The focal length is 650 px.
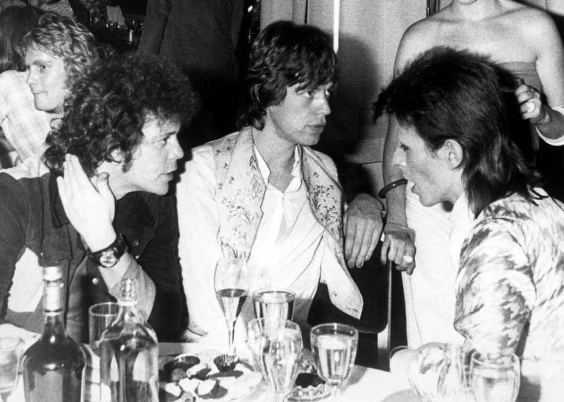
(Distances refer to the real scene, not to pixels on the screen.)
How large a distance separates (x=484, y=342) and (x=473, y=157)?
0.46 meters

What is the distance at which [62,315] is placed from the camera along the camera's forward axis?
2.89 feet

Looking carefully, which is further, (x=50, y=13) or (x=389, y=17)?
(x=389, y=17)

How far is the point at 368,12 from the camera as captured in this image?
351 cm

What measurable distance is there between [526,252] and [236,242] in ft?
3.08

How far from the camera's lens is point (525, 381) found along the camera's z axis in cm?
114

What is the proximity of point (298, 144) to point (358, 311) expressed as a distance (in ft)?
1.82

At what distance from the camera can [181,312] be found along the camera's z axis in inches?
64.4

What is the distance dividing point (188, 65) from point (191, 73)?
4cm

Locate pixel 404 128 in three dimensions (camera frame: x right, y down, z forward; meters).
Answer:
(0.29, -0.17, 1.52)

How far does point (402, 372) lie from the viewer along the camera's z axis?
107cm

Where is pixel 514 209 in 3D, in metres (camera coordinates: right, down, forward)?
(0.44, 0.02, 1.23)

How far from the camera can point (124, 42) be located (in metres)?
4.10

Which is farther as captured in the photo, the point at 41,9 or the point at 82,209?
the point at 41,9

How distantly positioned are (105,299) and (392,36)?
2489 millimetres

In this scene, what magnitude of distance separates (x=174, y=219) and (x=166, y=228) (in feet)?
0.13

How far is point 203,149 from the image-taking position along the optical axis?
1.94 meters

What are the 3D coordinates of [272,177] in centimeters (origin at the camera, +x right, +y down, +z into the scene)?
(-3, -7, 201)

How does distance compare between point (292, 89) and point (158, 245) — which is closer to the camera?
point (158, 245)

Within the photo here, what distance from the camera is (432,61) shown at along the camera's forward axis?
145 centimetres

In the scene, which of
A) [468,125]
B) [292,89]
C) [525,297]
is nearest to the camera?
[525,297]

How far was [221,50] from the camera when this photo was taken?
2928 millimetres

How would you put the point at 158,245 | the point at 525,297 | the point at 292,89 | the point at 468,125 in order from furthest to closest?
1. the point at 292,89
2. the point at 158,245
3. the point at 468,125
4. the point at 525,297
